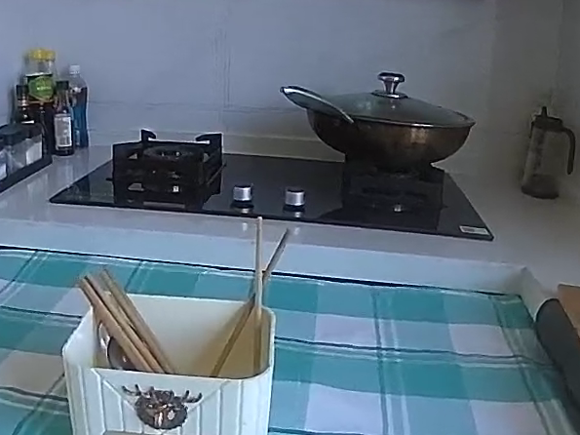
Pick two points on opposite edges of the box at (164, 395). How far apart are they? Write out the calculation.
True size ≈ 15.4 cm
Edges: (67, 389), (270, 403)
Size in pixels = √((270 − 67)² + (403 − 389)²) = 203 px
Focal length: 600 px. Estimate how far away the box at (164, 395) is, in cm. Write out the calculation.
Depth = focal length × true size / size in pixels = 600 × 15.4 / 203 = 45.5 cm
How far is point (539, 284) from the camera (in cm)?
73.1
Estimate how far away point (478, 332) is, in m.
0.726
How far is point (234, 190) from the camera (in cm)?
99.3
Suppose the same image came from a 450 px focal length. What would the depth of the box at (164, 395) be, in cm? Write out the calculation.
Depth = focal length × true size / size in pixels = 450 × 15.4 / 203 = 34.1 cm
